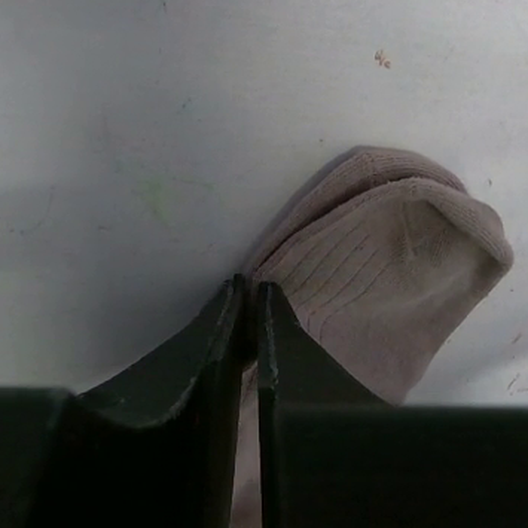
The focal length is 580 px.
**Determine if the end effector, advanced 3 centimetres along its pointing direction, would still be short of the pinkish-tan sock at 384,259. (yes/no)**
No

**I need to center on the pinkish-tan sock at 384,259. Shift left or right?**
Right

